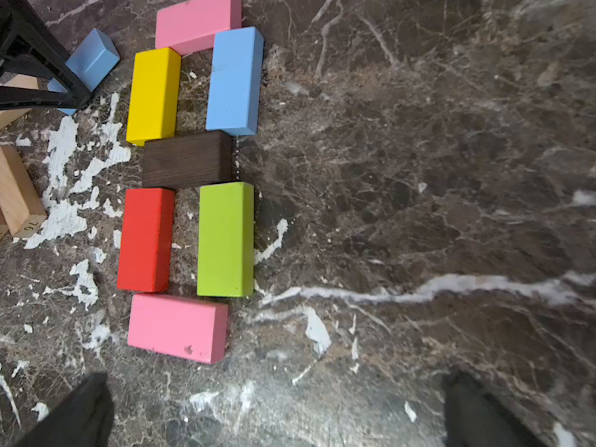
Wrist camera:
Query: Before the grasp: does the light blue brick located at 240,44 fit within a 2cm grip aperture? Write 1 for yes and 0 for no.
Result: 0
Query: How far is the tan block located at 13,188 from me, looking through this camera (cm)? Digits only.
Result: 30
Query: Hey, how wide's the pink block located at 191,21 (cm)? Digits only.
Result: 3
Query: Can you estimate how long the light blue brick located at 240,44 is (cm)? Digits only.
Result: 6
